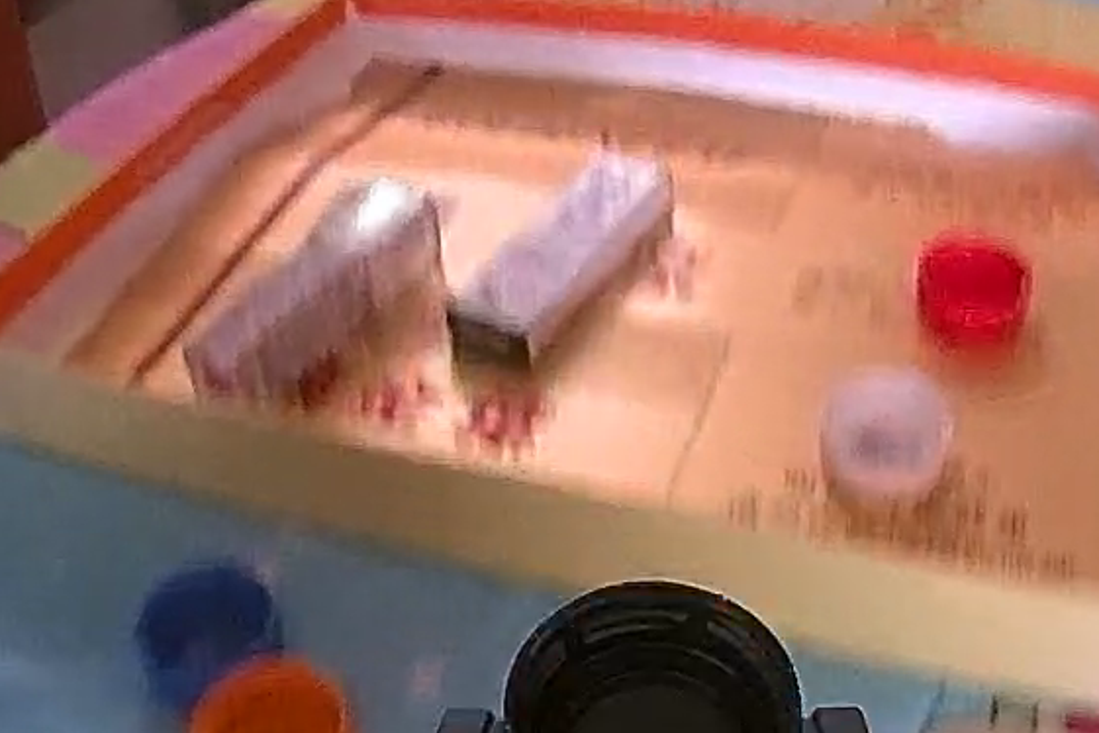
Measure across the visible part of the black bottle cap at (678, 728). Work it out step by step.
Physical span: about 2.9 cm
Edges: (506, 728), (800, 728)
Span in pixels = 800 - 506 = 294 px
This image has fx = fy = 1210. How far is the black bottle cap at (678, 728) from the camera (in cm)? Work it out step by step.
Distance = focal length * physical span / span in pixels = 1210 * 2.9 / 294 = 11.9 cm
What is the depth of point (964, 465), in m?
0.272
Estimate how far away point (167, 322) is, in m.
0.316
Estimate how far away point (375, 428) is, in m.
0.284
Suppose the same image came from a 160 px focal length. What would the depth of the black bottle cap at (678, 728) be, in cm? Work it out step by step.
Distance = focal length * physical span / span in pixels = 160 * 2.9 / 294 = 1.6 cm
